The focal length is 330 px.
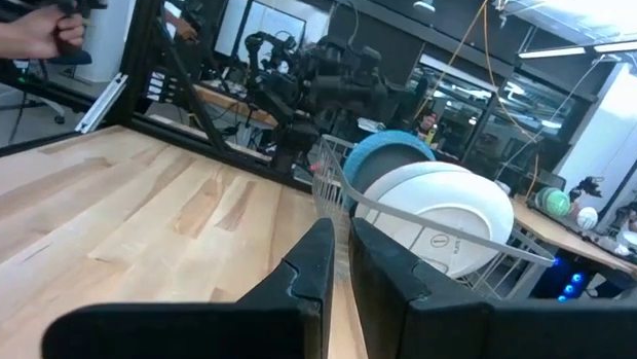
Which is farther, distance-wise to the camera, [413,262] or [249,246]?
[249,246]

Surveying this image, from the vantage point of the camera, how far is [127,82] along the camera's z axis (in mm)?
682

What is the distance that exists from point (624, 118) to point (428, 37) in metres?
2.618

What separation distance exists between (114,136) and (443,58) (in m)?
4.434

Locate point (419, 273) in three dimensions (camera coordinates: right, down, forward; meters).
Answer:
(0.021, 0.019, 0.069)

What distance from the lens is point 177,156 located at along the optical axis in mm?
673

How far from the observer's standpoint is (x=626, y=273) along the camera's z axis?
2.371 metres

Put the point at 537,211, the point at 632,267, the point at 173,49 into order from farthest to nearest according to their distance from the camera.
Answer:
1. the point at 537,211
2. the point at 632,267
3. the point at 173,49

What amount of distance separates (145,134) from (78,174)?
27.8cm

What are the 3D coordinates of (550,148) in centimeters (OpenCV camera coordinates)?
(263.7, -35.1, 377.5)

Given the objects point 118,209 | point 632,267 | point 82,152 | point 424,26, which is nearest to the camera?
point 118,209

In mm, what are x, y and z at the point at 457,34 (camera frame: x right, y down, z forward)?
(1772, -1843, 4216)

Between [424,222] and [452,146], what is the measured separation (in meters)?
4.447

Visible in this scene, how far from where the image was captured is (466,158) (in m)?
4.480

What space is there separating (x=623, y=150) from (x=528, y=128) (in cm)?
100.9

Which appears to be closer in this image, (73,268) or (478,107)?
(73,268)

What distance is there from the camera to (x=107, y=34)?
323.5cm

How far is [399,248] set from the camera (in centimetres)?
8.2

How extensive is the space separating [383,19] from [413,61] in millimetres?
652

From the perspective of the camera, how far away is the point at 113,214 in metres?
0.411

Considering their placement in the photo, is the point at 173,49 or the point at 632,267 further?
the point at 632,267

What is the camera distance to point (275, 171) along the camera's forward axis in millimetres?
769

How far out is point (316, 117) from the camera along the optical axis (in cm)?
73.3
